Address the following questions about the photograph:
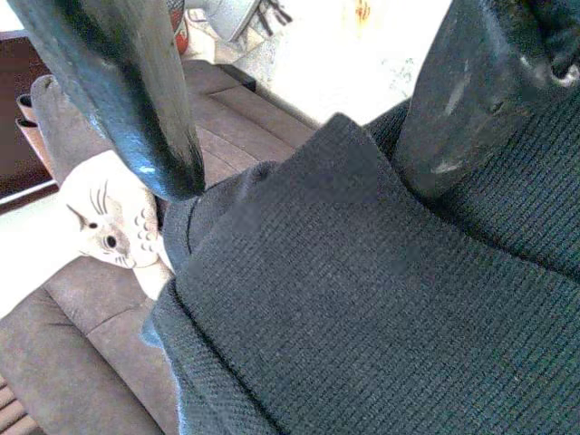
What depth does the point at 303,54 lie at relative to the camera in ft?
3.01

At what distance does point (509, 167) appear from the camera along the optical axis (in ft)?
0.27

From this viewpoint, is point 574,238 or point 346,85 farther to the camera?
point 346,85

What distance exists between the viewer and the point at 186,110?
87mm

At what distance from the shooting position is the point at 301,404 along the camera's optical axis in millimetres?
80

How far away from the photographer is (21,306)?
1.02 m

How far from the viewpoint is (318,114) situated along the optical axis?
992 millimetres

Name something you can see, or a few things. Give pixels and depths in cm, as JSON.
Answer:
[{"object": "dark knit fabric", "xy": [362, 307], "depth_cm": 7.6}]

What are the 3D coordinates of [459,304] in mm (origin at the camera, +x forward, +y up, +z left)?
(74, -17, -35)

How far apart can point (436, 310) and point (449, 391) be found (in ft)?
0.06

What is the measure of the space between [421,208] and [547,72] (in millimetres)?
38

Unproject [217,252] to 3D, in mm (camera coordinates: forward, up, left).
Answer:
(90, -8, 18)

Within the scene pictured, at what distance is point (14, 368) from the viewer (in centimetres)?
94.9

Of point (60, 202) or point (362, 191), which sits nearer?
point (362, 191)

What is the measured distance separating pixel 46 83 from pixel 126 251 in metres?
0.41

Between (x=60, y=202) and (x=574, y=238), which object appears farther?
(x=60, y=202)

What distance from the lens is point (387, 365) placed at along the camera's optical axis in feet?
0.24

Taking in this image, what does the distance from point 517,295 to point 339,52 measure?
90.8cm
